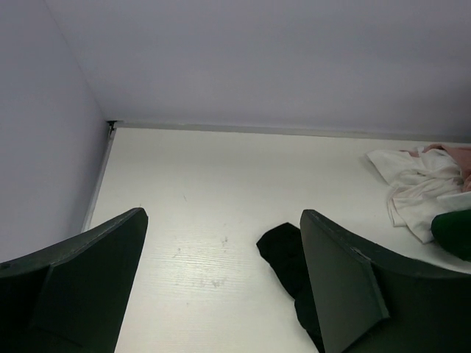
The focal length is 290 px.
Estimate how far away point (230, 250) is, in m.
0.586
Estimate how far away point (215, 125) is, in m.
0.756
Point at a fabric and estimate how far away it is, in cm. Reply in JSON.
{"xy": [280, 245], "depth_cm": 58.5}
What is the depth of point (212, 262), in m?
0.571
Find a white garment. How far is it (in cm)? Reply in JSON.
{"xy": [422, 178], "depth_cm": 64.6}
